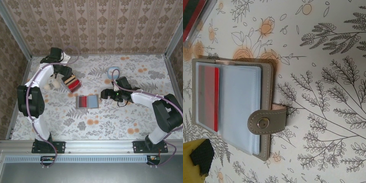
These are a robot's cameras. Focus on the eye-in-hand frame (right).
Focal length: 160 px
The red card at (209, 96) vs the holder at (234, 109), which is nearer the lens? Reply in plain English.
The nearer to the camera, of the red card at (209, 96) and the holder at (234, 109), is the holder.
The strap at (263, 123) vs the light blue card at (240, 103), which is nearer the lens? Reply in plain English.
The nearer to the camera, of the strap at (263, 123) and the light blue card at (240, 103), is the strap.
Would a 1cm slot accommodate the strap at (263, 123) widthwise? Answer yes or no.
No
